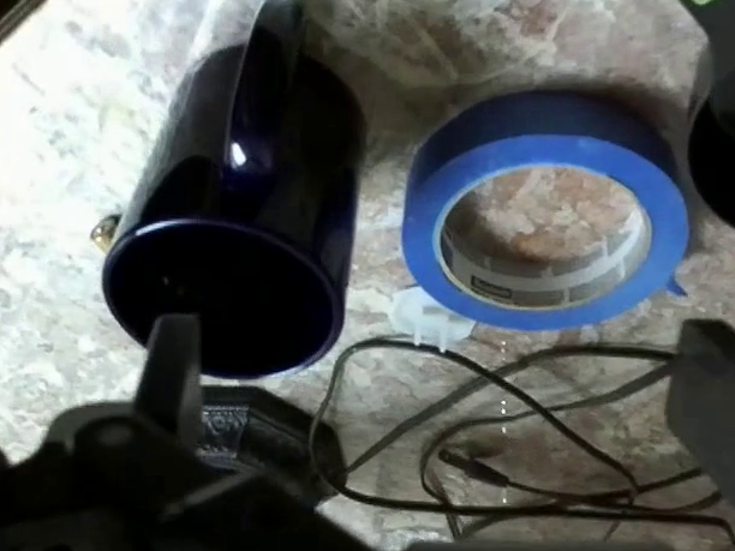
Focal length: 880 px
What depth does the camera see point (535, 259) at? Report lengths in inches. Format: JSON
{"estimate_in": 15.7}

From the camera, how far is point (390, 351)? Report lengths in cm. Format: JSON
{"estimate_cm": 45.2}

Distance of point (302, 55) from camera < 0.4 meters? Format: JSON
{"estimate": true}

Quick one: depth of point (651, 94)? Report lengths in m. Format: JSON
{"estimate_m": 0.332}

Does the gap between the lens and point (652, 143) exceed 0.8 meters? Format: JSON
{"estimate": false}

